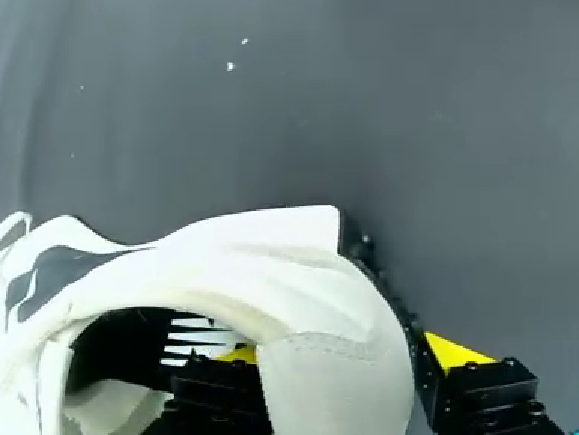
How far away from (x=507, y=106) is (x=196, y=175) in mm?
166

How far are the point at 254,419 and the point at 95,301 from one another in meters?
0.053

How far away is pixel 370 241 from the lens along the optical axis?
148mm

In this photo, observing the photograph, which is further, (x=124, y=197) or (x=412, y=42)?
(x=124, y=197)

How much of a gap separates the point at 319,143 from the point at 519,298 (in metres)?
0.143

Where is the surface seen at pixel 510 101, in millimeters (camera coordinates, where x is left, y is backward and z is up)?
(-116, -133, 65)

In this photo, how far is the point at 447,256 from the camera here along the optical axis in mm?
145

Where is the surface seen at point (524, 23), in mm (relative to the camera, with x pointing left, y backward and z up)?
(-132, -126, 121)

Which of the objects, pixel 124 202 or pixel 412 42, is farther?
pixel 124 202

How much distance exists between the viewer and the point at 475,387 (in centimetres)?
6.1

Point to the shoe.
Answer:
(173, 304)

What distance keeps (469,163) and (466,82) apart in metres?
0.044

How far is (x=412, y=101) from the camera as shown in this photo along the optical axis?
0.139 meters

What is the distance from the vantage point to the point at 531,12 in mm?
124

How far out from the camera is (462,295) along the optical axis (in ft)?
0.481

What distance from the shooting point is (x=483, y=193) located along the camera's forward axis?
140 millimetres

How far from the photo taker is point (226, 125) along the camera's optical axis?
148 mm
